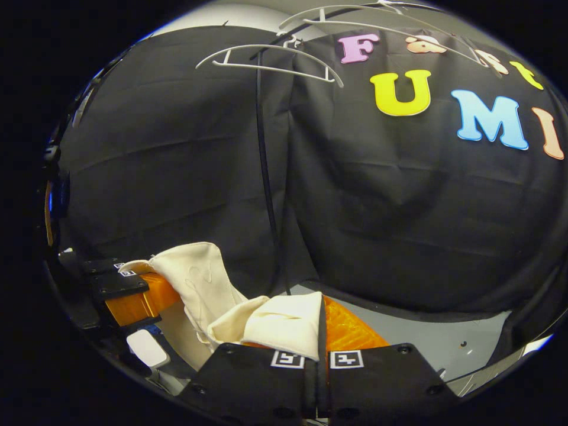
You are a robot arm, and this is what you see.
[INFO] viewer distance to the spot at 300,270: 108.0 cm
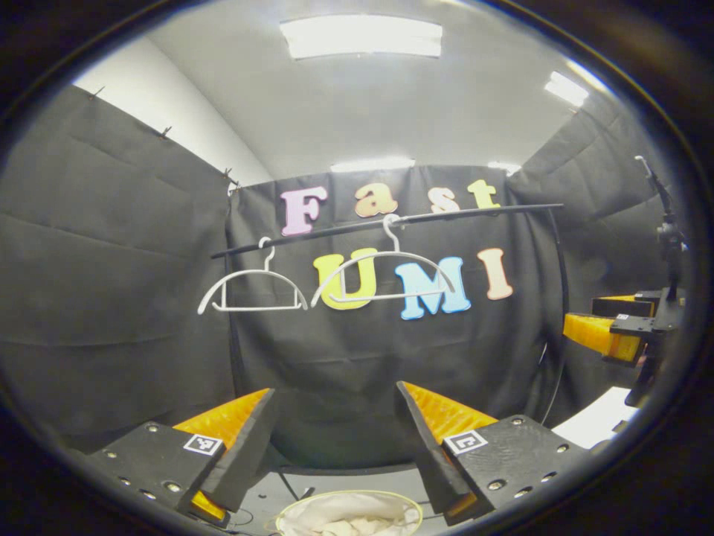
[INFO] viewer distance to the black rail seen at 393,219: 49.8 cm
